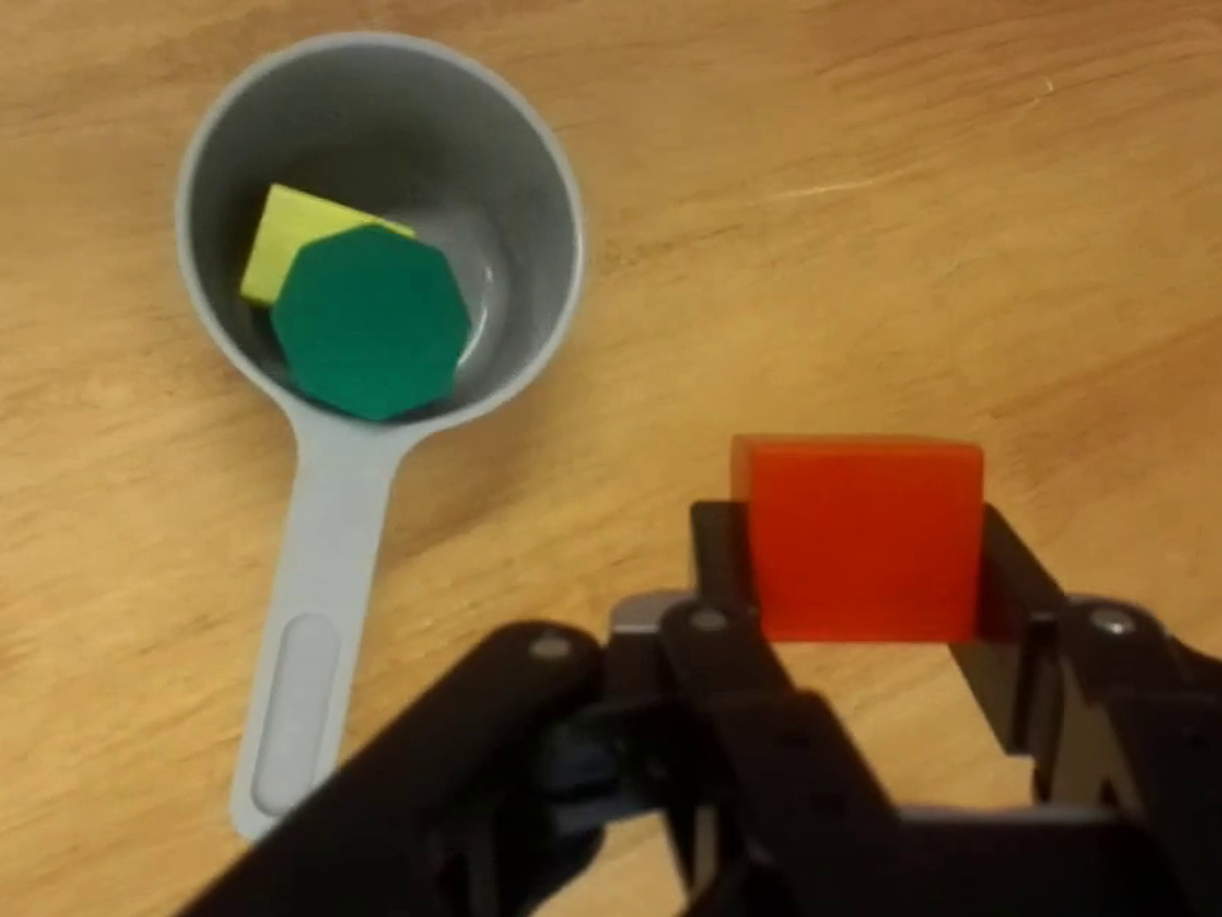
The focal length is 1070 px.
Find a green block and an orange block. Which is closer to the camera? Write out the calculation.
Green block: pixel (368, 307), depth ≈ 21.3 cm
Orange block: pixel (860, 500), depth ≈ 16.0 cm
Compare the depths: 16.0 < 21.3
Answer: orange block
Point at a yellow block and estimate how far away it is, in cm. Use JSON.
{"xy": [289, 212], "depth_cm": 24.7}
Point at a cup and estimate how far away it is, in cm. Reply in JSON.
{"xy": [368, 120], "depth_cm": 25.9}
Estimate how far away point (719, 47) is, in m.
0.32
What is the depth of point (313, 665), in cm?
21.7
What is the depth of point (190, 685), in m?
0.26
